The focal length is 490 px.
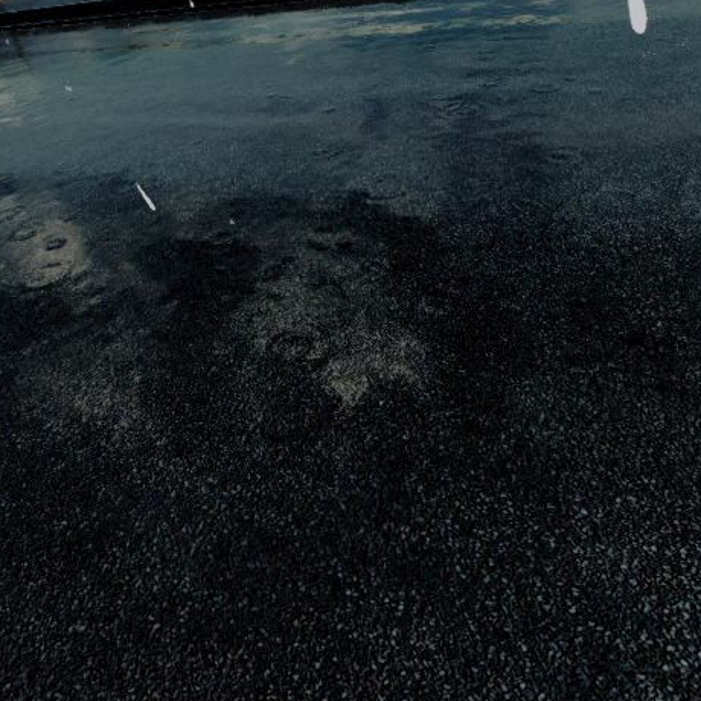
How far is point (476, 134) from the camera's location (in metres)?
3.20

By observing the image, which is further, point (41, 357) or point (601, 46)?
point (601, 46)

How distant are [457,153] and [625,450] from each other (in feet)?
7.09

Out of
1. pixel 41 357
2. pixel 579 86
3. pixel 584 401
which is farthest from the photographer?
pixel 579 86

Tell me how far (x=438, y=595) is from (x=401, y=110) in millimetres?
3446

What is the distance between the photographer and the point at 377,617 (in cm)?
112

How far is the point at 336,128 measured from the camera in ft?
11.7

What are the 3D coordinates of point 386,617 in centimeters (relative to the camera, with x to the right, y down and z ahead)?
(8, 62, 112)

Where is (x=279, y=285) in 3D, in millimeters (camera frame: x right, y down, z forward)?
(-324, -285, 2164)

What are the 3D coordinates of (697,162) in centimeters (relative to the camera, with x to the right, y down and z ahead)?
(169, -92, 263)

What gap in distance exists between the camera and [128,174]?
11.0 feet

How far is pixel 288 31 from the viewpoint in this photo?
6452 millimetres

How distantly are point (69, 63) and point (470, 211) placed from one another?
23.7 ft

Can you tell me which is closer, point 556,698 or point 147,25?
point 556,698

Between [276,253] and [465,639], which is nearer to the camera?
[465,639]

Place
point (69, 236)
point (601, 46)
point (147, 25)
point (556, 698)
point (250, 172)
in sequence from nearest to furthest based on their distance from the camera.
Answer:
point (556, 698) < point (69, 236) < point (250, 172) < point (601, 46) < point (147, 25)

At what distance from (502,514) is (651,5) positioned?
5.80m

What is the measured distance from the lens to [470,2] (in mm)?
6307

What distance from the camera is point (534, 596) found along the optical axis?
1.14 meters

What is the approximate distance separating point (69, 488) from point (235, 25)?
795 centimetres

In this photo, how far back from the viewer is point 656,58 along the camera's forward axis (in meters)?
3.89

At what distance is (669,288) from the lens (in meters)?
1.92

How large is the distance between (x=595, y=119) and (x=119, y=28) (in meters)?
9.10
